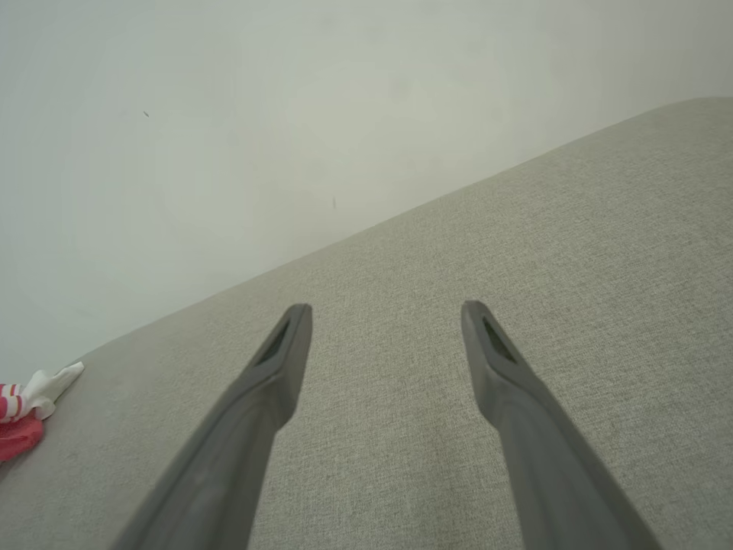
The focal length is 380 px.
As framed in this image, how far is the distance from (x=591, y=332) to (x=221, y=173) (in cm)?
61.7

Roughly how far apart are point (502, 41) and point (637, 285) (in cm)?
47.2

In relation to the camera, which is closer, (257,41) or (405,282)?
(405,282)

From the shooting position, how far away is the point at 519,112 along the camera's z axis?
1.878 ft

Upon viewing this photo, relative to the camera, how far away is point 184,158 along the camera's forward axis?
2.115ft

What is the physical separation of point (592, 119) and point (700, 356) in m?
0.534

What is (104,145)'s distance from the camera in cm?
64.3

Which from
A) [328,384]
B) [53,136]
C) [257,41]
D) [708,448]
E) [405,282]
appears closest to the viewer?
[708,448]

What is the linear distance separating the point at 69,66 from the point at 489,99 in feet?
2.058

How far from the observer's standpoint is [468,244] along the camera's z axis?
32.0 centimetres

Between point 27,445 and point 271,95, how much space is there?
537 millimetres

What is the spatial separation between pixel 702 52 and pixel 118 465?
0.878m

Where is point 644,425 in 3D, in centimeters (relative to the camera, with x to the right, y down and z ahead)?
(12.6, 6.8, 15.0)

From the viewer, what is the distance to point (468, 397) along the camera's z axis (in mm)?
201

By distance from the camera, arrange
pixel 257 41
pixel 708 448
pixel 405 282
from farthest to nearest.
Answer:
pixel 257 41, pixel 405 282, pixel 708 448

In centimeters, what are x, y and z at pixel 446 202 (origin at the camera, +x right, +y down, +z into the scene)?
(9.4, -8.4, 43.3)

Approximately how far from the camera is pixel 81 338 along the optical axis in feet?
2.785

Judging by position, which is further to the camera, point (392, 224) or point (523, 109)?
point (523, 109)

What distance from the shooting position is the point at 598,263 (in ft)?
0.765

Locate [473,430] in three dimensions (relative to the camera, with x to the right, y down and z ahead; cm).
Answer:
(5.7, 8.2, 18.6)

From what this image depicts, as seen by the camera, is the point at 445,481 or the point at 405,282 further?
the point at 405,282

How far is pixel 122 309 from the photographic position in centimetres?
80.3

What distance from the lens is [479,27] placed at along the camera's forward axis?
527mm
